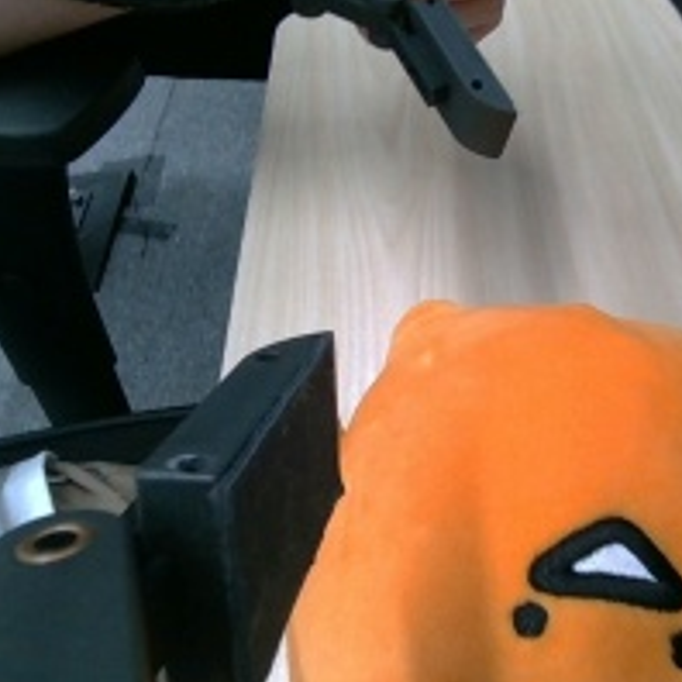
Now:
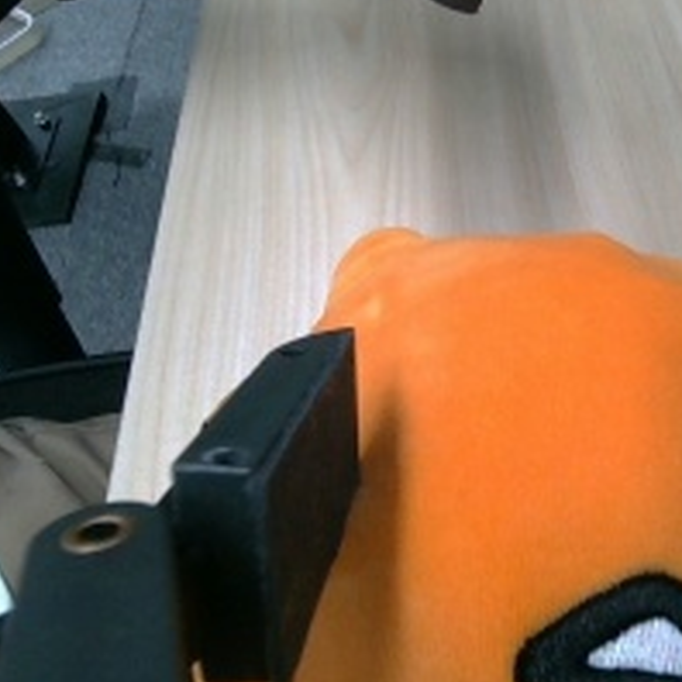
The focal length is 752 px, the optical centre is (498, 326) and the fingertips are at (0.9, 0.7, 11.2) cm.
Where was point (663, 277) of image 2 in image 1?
[632, 334]
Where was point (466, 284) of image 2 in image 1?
[492, 340]
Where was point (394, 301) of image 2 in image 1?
[441, 353]
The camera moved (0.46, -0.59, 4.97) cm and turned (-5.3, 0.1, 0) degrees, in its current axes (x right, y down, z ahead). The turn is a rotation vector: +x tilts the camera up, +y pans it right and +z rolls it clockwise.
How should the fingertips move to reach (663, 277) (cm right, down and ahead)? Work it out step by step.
In image 1: (632, 334)
Lens distortion: small
With the camera's turn undone = (632, 334) rotated by (5.3, -0.1, 0) degrees = (631, 264)
Disparity in x = 631 - 663 = -32 px
Pixels from centre = 631 - 498 = 133 px
Depth = (focal length * move right - pixels from centre * move ahead) / disparity = (752 * 0.46 - 133 * 4.97) / (-32) = (345.92 - 661.01) / (-32) = -315.09 / (-32) = 9.8 cm
Right of the camera = (x - centre x) * depth / focal length = (663 - 498) * 9.8 / 752 = 2.2 cm
Down from the camera = (y - centre y) * depth / focal length = (277 - 326) * 9.8 / 752 = -0.6 cm
From the fingertips = (right, down, depth) - fingertips = (2.2, -0.6, 9.8) - (0.9, 0.7, 11.2) = (1.3, -1.3, -1.4) cm
Between the fingers? maybe
